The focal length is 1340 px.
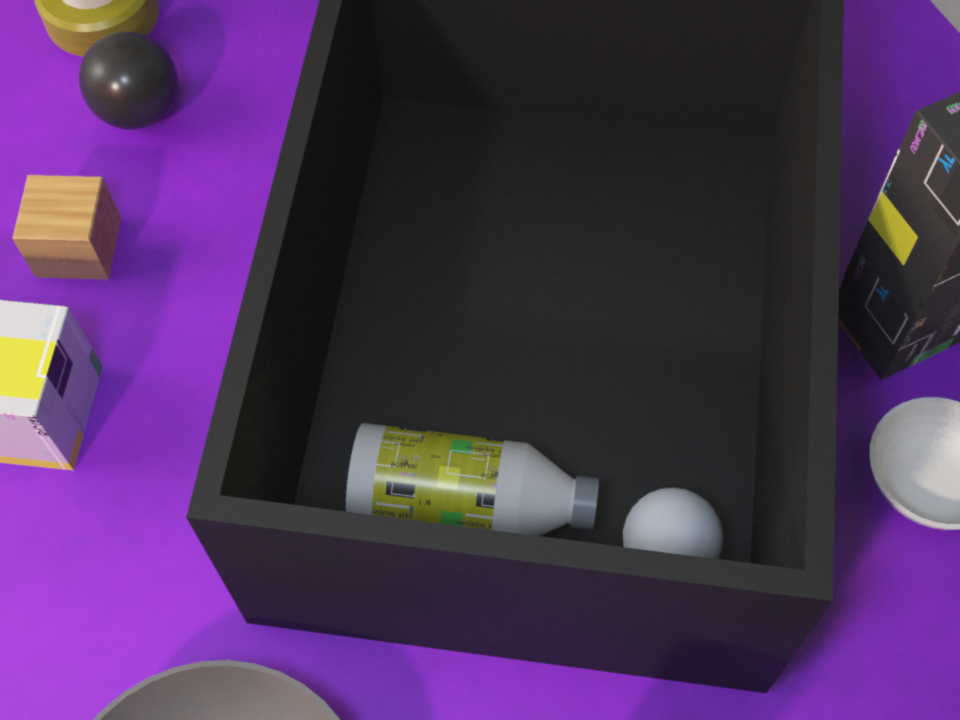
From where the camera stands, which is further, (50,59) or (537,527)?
(50,59)

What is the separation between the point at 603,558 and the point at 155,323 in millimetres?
389

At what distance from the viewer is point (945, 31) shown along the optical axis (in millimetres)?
977

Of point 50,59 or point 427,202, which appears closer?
point 427,202

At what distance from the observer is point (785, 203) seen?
819 mm

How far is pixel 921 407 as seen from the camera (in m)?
0.812

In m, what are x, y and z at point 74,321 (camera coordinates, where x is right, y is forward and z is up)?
(-0.242, 0.800, 0.023)

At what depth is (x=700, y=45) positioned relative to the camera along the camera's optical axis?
859 millimetres

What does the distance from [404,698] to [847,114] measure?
509mm

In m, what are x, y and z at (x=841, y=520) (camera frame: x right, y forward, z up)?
(0.217, 0.802, -0.096)

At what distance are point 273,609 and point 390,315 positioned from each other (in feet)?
0.710

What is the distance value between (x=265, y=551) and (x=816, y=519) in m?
0.264

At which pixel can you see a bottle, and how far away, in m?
[464, 482], 0.749 m

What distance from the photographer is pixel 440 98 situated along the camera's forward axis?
94.3 centimetres

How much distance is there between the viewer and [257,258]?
693mm

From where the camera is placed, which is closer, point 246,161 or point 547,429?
point 547,429

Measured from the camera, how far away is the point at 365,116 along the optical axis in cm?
89.2

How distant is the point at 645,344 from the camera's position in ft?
2.809
